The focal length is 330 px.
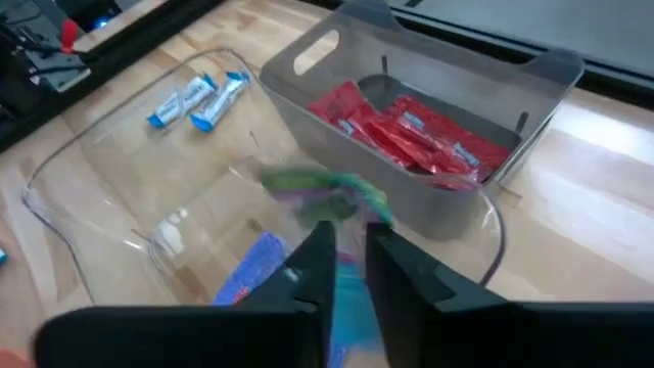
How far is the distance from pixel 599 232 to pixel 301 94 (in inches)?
9.87

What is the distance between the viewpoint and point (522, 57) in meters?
0.306

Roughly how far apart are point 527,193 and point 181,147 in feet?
1.083

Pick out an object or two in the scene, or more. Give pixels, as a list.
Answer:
- green-and-purple candy (327, 194)
- clear bin (122, 175)

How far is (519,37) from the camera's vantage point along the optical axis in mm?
315

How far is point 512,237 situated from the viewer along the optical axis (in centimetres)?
23.1

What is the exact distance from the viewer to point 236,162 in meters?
0.330

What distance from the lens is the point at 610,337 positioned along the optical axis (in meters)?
0.035

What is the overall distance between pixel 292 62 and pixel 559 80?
0.197m

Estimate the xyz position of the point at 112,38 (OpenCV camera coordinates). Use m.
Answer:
(-0.324, -0.220, 0.503)

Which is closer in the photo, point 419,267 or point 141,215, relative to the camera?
point 419,267

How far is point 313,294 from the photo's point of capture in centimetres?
6.1

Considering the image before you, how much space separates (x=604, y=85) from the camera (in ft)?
0.900

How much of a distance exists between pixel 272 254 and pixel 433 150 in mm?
151

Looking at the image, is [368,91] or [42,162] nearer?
[368,91]

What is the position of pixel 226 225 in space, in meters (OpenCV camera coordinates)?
(-0.086, 0.037, 0.290)

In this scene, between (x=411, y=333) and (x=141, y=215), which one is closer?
(x=411, y=333)

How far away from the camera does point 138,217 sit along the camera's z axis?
317 millimetres
